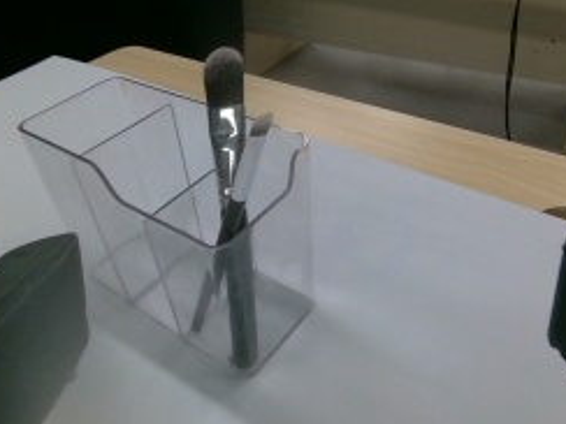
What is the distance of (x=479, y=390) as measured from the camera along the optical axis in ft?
0.722

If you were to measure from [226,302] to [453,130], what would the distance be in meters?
0.296

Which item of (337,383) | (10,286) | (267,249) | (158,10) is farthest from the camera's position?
(158,10)

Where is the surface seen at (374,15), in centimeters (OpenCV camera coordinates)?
(26.1, -56.5, 145.4)

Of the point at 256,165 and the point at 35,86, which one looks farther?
the point at 35,86

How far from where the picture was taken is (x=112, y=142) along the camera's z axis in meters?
0.225

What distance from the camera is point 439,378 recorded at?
226 mm

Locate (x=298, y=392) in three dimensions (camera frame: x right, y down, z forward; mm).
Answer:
(7, 82, 226)

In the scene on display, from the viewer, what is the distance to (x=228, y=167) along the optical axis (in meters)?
0.220

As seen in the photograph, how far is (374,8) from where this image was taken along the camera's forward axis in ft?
4.731

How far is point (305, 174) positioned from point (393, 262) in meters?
0.102

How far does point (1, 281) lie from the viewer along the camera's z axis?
0.071 meters

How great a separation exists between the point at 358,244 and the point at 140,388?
14.2 cm

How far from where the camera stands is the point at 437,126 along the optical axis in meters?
0.431

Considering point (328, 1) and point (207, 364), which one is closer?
point (207, 364)

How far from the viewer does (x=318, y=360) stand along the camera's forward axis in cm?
23.8

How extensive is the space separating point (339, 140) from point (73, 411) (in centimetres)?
28.9

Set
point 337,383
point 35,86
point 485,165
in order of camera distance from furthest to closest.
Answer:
point 35,86 > point 485,165 > point 337,383

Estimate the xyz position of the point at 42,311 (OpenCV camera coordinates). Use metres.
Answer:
(-0.035, 0.015, 0.073)

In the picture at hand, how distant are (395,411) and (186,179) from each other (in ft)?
0.515

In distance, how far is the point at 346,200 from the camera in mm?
328

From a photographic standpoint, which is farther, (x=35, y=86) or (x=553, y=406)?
(x=35, y=86)

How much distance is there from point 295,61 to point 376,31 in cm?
65.9
